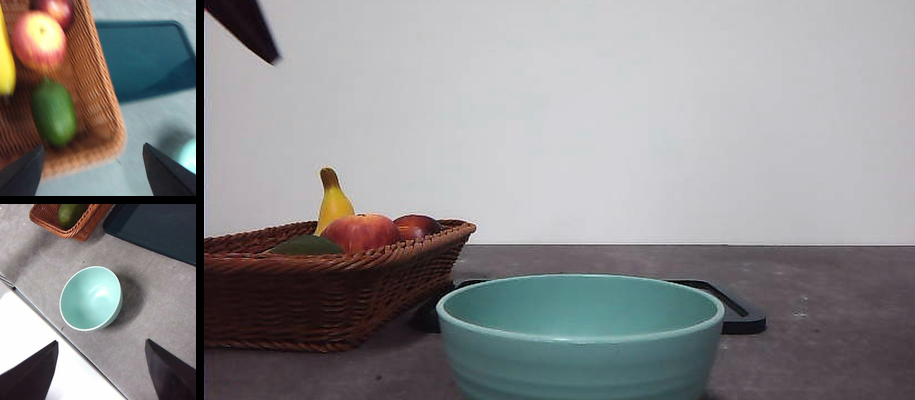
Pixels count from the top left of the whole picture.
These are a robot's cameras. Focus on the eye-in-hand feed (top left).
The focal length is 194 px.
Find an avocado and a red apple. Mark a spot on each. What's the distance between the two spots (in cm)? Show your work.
Avocado: at (53, 112), depth ~ 23.7 cm
Red apple: at (39, 40), depth ~ 24.0 cm
Gap across the image ~ 9.0 cm
Depth gap = 24.0 - 23.7 = 0.3 cm
Straight-line distance = sqrt(gap across the image**2 + depth gap**2) = sqrt(9.0**2 + 0.3**2) = 9.0 cm
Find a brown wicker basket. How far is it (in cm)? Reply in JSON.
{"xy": [110, 120], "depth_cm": 26.1}
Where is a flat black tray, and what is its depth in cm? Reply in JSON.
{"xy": [147, 60], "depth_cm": 39.1}
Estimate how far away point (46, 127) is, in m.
0.237
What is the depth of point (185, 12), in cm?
48.5
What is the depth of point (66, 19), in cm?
27.6
